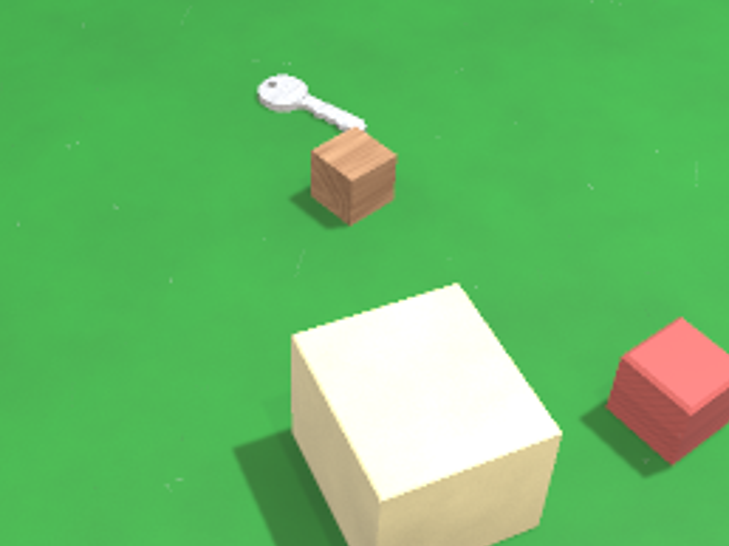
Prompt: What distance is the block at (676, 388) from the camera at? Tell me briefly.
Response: Somewhere near 34.5 cm.

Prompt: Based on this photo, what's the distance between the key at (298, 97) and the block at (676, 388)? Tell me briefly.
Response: About 20.5 cm, straight-line.

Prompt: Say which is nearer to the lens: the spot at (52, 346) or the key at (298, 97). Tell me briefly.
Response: The spot at (52, 346).

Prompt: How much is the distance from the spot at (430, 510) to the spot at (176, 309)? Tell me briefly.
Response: approx 12.9 cm

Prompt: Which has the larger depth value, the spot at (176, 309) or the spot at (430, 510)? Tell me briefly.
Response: The spot at (176, 309), by depth.

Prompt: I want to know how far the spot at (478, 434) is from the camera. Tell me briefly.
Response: The depth is 30.8 cm.

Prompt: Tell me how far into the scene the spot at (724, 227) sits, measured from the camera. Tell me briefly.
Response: It's about 43.5 cm away.

